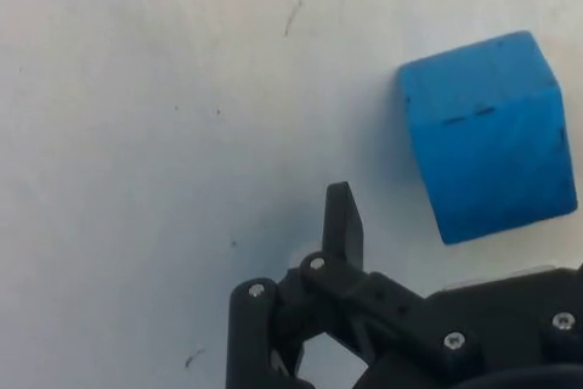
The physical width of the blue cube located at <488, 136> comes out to 2 in.
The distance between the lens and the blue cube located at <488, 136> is 9 in.
